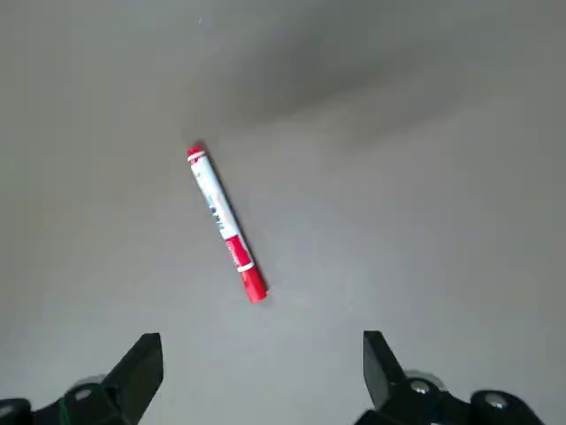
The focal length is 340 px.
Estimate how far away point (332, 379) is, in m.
0.322
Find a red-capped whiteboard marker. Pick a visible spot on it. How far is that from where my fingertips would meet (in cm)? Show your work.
Where the fingertips would meet: at (265, 334), depth ≈ 15.6 cm
Red-capped whiteboard marker: at (201, 166), depth ≈ 28.7 cm
Forward = object depth − fingertip depth = 28.7 − 15.6 = 13.1 cm
Right of the fingertips ≈ -6.1 cm
Down from the fingertips ≈ -9.5 cm
Straight-line distance = √(forward² + right² + down²) = √(13.1² + (-6.1)² + (-9.5)²) = 17.3 cm
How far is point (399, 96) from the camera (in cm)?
26.6
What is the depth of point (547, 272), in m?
0.279
